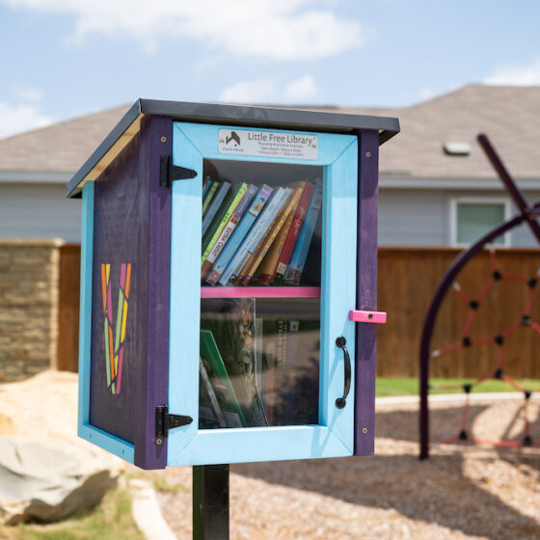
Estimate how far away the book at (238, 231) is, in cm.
225.0
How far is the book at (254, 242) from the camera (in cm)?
225.8
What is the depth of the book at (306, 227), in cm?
228.6
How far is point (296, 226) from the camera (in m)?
2.283
